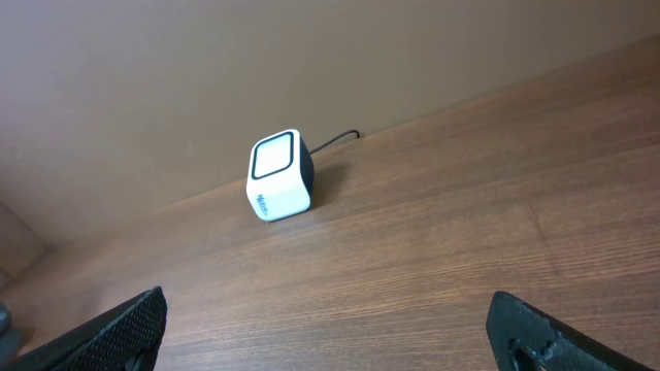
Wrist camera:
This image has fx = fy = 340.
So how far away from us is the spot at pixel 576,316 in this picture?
approximately 22.2 centimetres
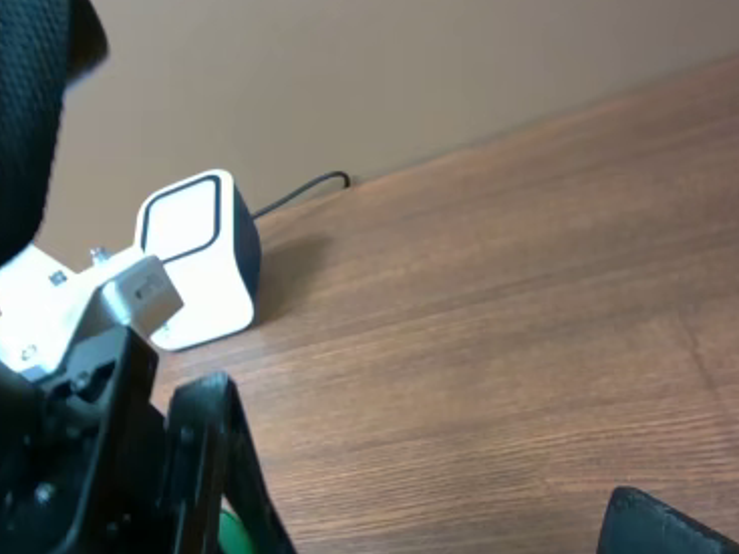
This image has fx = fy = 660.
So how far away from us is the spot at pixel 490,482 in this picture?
approximately 29.8 centimetres
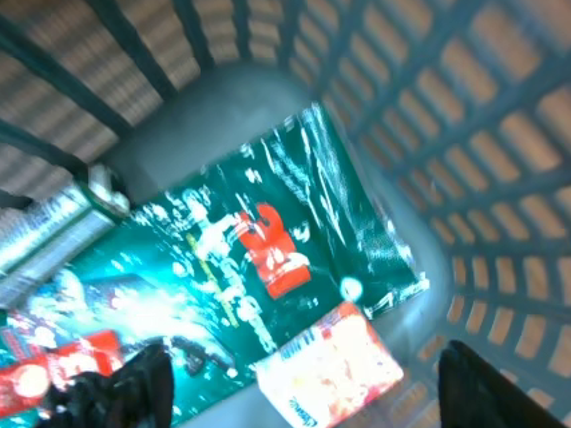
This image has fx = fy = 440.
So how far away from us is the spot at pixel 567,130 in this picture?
approximately 13.8 centimetres
